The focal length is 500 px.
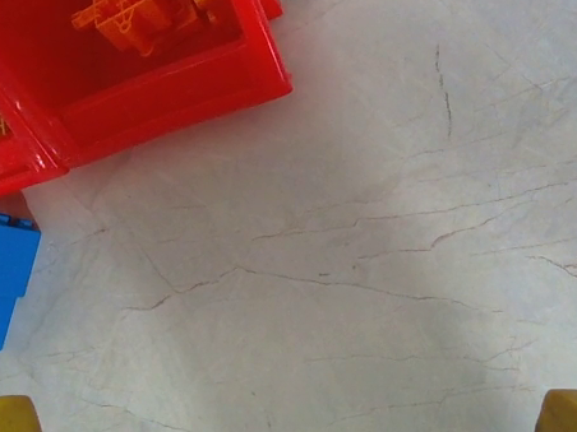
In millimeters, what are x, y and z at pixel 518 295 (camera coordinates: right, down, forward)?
(93, 32, 203)

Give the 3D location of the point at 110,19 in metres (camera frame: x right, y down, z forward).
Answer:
(-0.084, -0.092, 0.235)

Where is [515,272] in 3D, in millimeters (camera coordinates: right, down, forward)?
(92, 23, 205)

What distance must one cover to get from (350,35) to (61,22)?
0.147 m

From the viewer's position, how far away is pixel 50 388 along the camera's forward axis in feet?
0.867

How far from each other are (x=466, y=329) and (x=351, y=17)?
0.510ft

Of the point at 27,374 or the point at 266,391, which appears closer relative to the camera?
the point at 266,391

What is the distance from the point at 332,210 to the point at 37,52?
15.7 cm

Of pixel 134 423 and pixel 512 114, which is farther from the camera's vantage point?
pixel 134 423

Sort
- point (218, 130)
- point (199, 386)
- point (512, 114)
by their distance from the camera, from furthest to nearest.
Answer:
1. point (218, 130)
2. point (199, 386)
3. point (512, 114)

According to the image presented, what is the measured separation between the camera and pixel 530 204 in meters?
0.208

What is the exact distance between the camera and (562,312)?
0.646 feet

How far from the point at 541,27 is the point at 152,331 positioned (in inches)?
9.01

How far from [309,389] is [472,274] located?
0.087 m

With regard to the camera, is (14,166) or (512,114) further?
(14,166)

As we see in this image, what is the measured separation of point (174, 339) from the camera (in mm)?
247

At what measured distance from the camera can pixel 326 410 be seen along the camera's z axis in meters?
0.218

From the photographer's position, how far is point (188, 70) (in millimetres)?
215

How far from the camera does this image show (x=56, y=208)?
28.4 cm

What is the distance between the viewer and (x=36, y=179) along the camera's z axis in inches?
9.96

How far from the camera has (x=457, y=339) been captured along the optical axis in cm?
20.7

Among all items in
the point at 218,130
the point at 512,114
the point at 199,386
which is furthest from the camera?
the point at 218,130

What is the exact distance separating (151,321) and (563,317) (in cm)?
18.7
